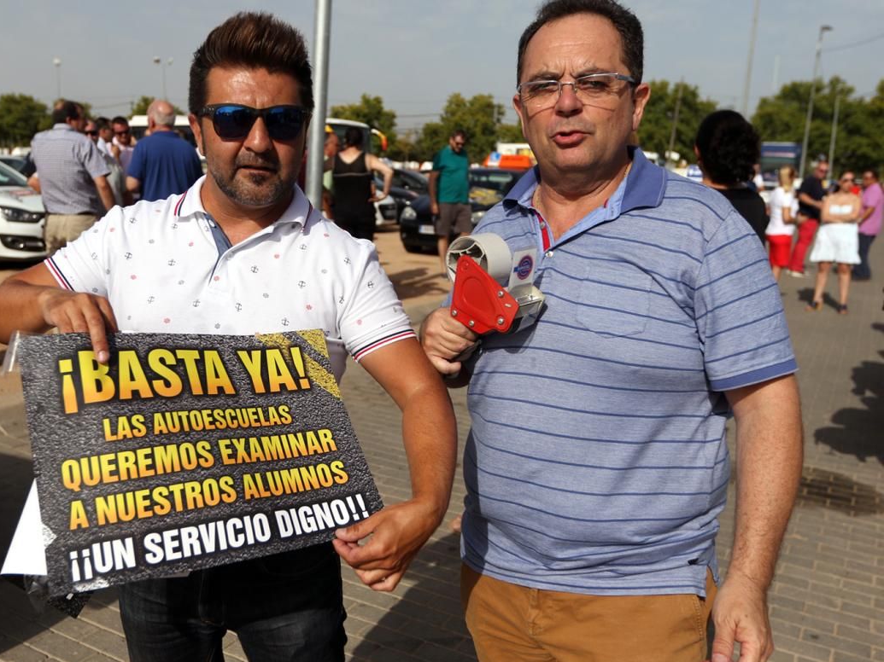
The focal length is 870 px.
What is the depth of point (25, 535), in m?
1.610
